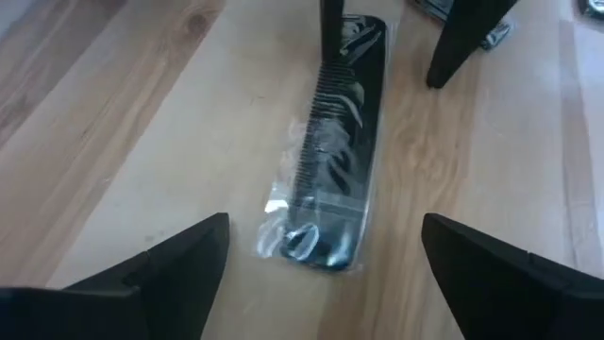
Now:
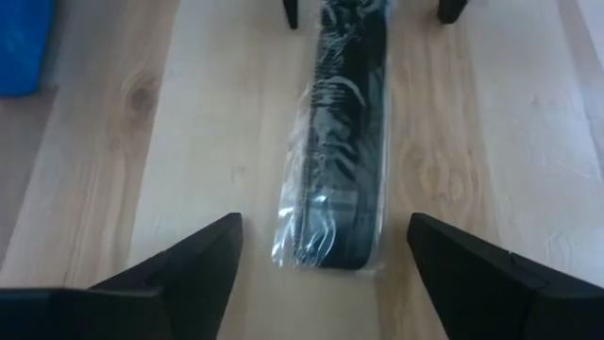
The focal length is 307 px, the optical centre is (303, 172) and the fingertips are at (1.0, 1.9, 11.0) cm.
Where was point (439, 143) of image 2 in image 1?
[433, 130]
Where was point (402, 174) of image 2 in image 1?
[394, 145]
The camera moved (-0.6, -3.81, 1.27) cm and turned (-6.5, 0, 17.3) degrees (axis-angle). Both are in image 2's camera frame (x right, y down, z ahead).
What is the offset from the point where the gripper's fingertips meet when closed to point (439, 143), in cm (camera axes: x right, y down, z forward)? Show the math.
Match in image 1: (433, 130)
Lens distortion: small
Without the rotation = (433, 130) rotated by (6.5, 0, -17.3) degrees = (413, 56)
Parallax in y = 56 − 143 = -87 px
Pixels from centre = 56 − 172 = -116 px
Depth = (focal length × move down − pixels from centre × move ahead) ÷ parallax = (307 × (-3.81) − (-116) × 1.27) ÷ (-87) = (-1169.67 − (-147.32)) ÷ (-87) = -1022.35 ÷ (-87) = 11.8 cm
Right of the camera = (x − centre x) × depth ÷ focal length = (439 − 303) × 11.8 ÷ 307 = 5.2 cm
Down from the camera = (y − centre y) × depth ÷ focal length = (143 − 172) × 11.8 ÷ 307 = -1.1 cm
Offset = (right, down, depth) − fingertips = (5.2, -1.1, 11.8) − (1.0, 1.9, 11.0) = (4.2, -3.0, 0.8) cm
Is that point where the fingertips would close? no
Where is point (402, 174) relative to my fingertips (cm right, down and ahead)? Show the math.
Match in image 1: (394, 145)
Lens distortion: small
Without the rotation = (394, 145) rotated by (6.5, 0, -17.3) degrees = (378, 83)
Parallax in y = 83 − 174 = -91 px
Pixels from centre = 83 − 172 = -89 px
Depth = (focal length × move down − pixels from centre × move ahead) ÷ parallax = (307 × (-3.81) − (-89) × 1.27) ÷ (-91) = (-1169.67 − (-113.03)) ÷ (-91) = -1056.64 ÷ (-91) = 11.6 cm
Right of the camera = (x − centre x) × depth ÷ focal length = (402 − 303) × 11.6 ÷ 307 = 3.7 cm
Down from the camera = (y − centre y) × depth ÷ focal length = (174 − 172) × 11.6 ÷ 307 = 0.1 cm
Offset = (right, down, depth) − fingertips = (3.7, 0.1, 11.6) − (1.0, 1.9, 11.0) = (2.7, -1.8, 0.6) cm
Is that point where the fingertips would close? maybe
